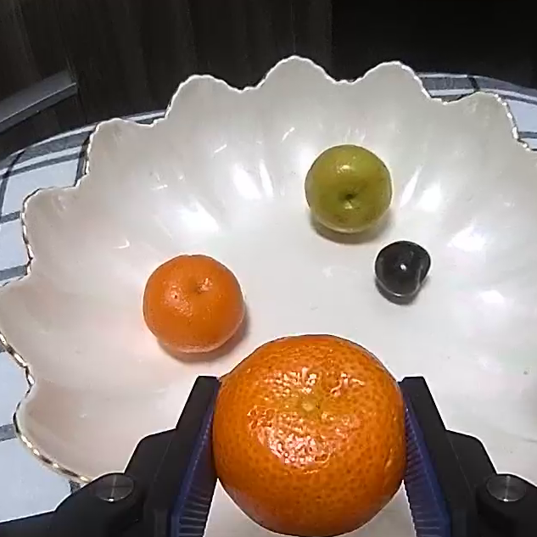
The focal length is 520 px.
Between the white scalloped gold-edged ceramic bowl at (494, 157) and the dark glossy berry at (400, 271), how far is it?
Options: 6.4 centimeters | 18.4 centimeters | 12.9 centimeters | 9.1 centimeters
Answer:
9.1 centimeters
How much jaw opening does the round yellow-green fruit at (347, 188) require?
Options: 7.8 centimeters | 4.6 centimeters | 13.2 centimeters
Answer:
4.6 centimeters
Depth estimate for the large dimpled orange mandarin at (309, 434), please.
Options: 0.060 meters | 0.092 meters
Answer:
0.092 meters
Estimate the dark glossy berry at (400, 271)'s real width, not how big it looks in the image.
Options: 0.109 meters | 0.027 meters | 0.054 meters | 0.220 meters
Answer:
0.027 meters
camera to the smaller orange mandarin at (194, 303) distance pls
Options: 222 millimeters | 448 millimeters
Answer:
222 millimeters
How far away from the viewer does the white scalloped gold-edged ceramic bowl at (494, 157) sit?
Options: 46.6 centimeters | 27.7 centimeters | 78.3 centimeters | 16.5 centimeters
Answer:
27.7 centimeters
